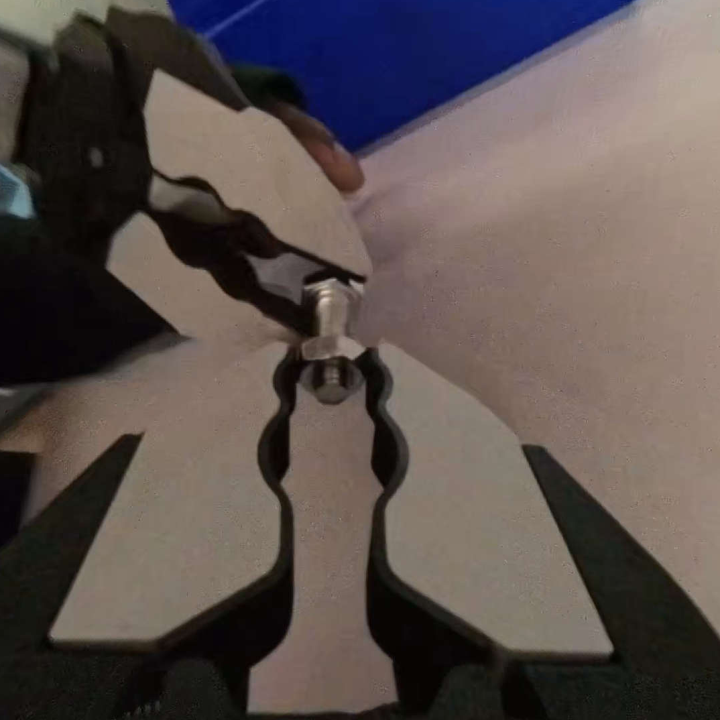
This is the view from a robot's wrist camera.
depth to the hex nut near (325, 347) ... 5.2 inches.
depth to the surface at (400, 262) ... 10.8 inches.
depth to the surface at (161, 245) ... 6.7 inches.
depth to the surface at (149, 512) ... 2.9 inches.
